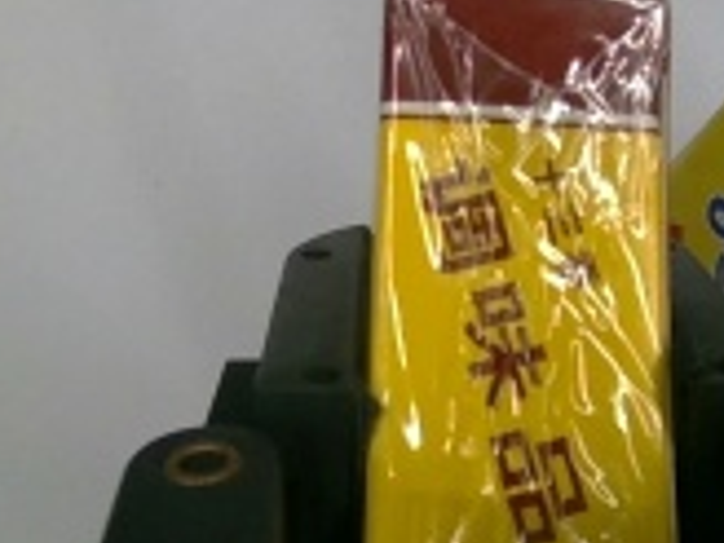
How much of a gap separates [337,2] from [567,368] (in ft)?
0.848

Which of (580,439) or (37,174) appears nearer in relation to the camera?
(580,439)

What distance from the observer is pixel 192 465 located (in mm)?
72

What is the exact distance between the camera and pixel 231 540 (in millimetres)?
63

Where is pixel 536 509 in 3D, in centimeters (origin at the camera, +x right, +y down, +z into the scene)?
(1.4, 1.9, 7.8)

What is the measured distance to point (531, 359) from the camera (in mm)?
80

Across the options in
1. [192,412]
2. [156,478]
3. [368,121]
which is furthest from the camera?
[368,121]

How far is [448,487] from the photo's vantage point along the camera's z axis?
7.8 centimetres

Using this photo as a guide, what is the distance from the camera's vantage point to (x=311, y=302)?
0.293 ft

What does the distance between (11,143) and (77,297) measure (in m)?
0.052

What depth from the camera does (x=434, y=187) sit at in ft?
0.273

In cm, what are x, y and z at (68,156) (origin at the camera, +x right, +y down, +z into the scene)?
(-8.9, -3.5, 29.5)

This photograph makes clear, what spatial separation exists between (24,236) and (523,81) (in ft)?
0.768

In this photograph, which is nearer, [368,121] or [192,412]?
[192,412]

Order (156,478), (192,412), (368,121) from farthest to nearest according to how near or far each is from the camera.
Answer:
(368,121)
(192,412)
(156,478)

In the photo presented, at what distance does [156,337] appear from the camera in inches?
11.28

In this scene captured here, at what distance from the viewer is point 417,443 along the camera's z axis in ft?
0.260

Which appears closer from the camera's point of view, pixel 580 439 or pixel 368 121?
pixel 580 439

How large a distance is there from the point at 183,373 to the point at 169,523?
0.737ft

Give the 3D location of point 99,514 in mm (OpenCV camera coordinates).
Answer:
(-73, 68, 274)

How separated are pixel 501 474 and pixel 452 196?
24 millimetres

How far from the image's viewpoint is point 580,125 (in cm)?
8.4

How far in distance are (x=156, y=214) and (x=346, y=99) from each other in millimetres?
71
